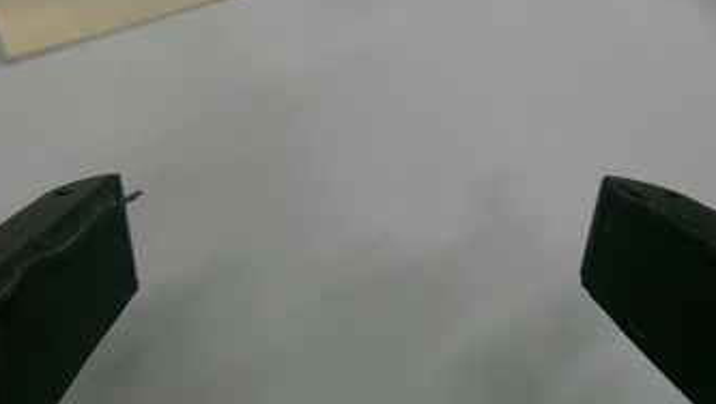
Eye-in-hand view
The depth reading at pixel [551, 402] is 11.2 centimetres.
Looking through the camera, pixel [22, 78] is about 12.7 centimetres away.
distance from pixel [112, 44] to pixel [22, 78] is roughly 2.7 centimetres
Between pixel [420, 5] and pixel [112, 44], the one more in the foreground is pixel [112, 44].
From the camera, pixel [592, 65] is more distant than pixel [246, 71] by 2.2 centimetres.
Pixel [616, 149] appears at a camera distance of 14.7 centimetres.
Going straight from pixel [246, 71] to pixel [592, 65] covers 11.5 centimetres.
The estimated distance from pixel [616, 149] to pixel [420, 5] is 7.9 centimetres.
